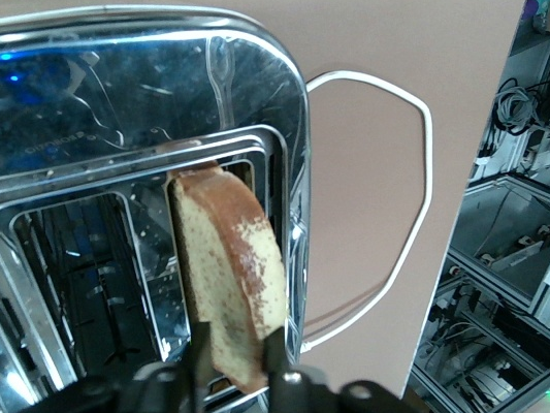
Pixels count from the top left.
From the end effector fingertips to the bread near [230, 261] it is 5 centimeters.
